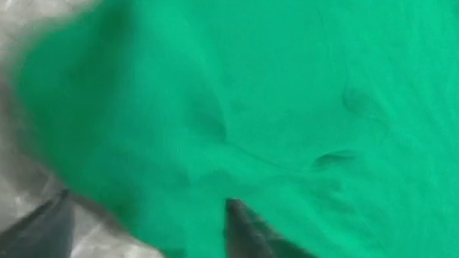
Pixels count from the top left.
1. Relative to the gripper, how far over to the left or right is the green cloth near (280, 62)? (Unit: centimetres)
7.3 right
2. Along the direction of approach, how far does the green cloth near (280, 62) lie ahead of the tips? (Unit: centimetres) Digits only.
14.3
